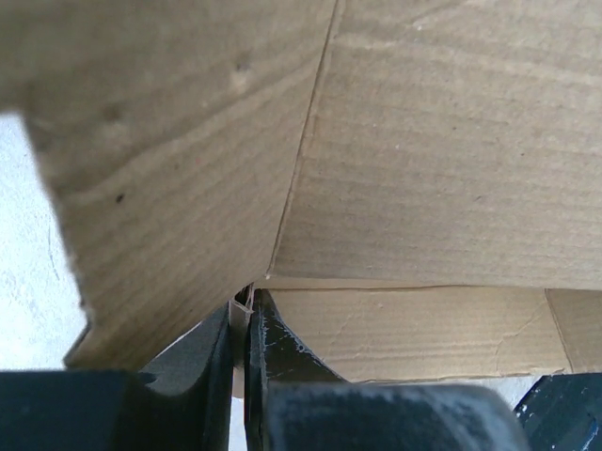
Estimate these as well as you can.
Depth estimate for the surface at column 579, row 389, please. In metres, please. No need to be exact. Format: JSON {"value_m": 0.35}
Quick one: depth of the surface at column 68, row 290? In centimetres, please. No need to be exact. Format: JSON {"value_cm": 20}
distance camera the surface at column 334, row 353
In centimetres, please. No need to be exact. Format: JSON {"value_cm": 21}
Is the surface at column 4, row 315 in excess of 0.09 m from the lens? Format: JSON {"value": true}
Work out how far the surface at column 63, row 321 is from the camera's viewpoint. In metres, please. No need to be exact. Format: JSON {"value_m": 0.20}
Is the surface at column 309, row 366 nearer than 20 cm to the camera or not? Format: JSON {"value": true}
